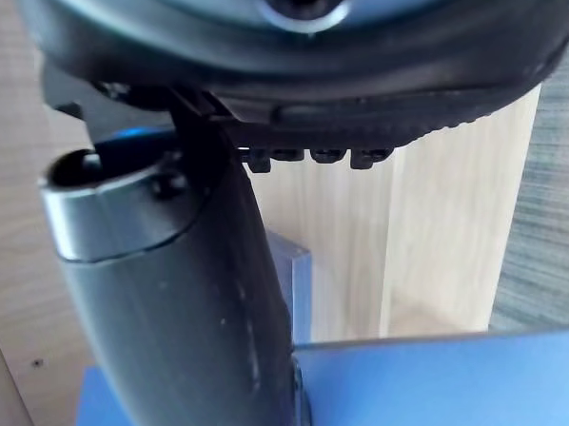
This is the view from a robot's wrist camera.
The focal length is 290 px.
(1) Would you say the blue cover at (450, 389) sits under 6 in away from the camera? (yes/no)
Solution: Yes
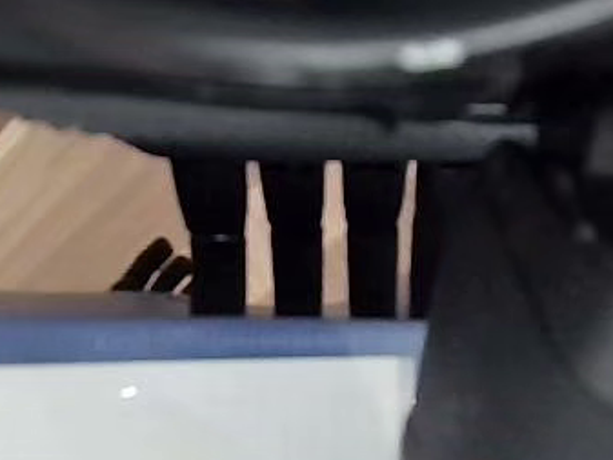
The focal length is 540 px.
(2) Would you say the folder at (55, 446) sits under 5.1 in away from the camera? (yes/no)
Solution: Yes
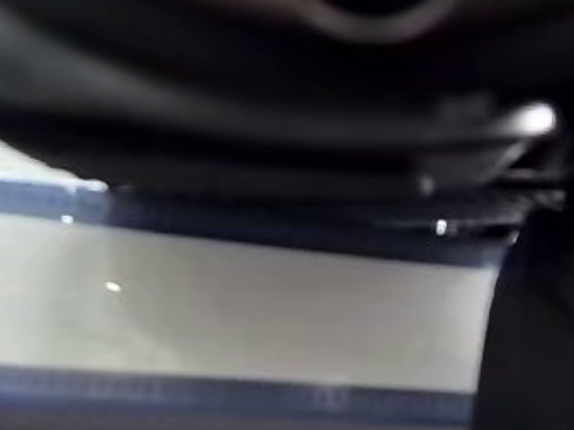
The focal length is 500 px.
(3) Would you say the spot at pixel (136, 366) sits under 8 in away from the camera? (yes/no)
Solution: Yes
